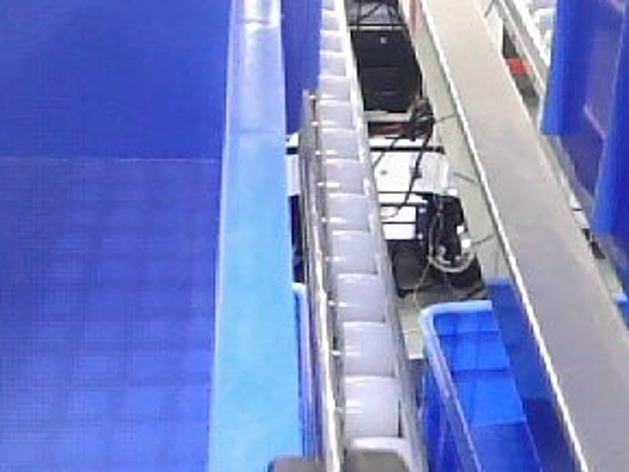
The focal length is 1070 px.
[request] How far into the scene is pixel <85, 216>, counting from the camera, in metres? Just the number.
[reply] 0.52
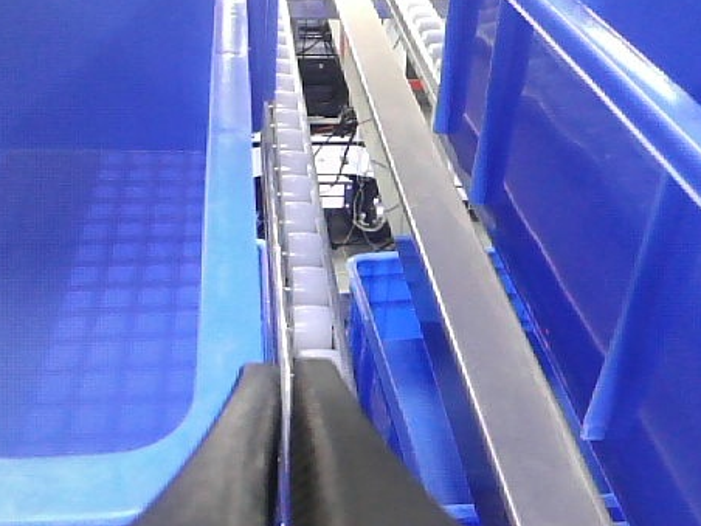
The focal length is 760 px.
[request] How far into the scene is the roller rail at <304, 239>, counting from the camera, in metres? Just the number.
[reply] 0.50
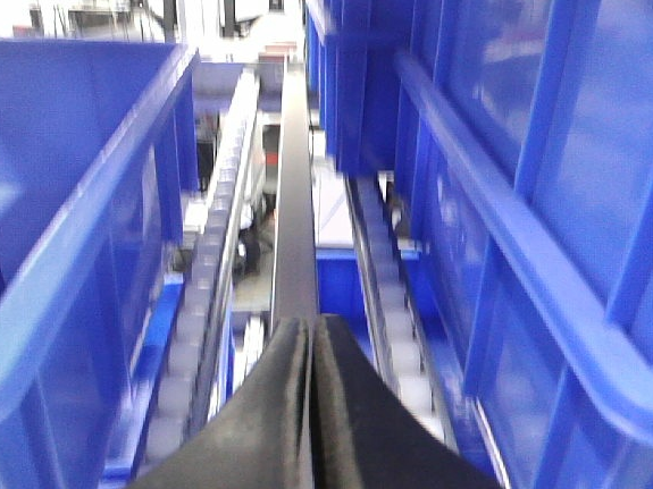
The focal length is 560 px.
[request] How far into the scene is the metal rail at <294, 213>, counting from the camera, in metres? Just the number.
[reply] 0.58
